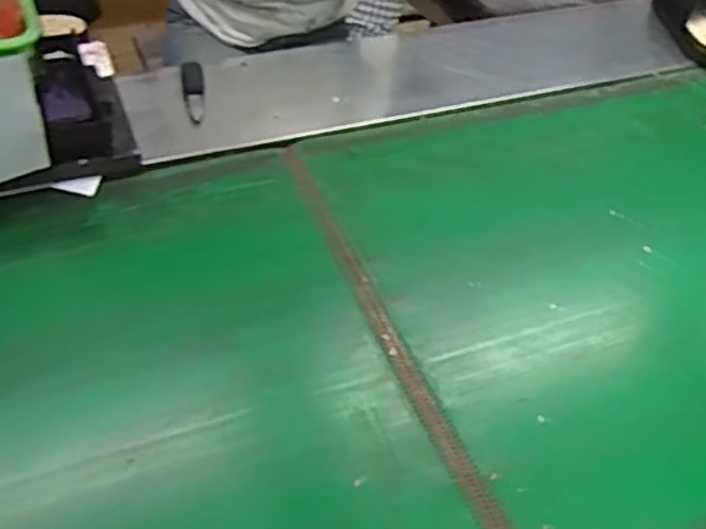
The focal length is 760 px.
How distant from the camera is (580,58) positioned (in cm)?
145.7

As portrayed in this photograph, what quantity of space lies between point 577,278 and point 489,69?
1.813 ft

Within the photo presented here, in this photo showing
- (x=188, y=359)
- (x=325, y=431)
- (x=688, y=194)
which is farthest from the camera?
(x=688, y=194)

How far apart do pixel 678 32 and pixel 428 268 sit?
819 millimetres

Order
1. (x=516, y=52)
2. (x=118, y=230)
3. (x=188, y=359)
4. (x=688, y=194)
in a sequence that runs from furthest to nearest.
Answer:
1. (x=516, y=52)
2. (x=688, y=194)
3. (x=118, y=230)
4. (x=188, y=359)

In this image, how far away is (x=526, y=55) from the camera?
143.4cm

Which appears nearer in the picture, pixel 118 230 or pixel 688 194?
pixel 118 230

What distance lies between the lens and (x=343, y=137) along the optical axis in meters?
1.173

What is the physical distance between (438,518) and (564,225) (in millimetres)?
493

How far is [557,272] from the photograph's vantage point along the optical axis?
3.353 ft

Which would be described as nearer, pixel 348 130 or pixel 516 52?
pixel 348 130

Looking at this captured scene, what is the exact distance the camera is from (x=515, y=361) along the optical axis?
0.916 meters

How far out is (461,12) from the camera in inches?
61.21

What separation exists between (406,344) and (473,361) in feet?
0.266

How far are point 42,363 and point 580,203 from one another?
759 millimetres

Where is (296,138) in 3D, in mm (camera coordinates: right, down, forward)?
(-89, -193, 1165)

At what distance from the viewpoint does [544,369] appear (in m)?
0.911

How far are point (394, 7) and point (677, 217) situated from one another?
0.631 meters

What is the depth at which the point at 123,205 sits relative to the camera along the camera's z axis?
1.046 m

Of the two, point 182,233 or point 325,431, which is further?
point 182,233

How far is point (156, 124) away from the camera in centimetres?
121.7

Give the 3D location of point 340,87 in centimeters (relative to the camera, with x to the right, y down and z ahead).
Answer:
(-2.6, -33.9, 145.7)

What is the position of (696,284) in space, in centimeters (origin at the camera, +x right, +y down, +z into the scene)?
(45.1, 2.6, 103.6)
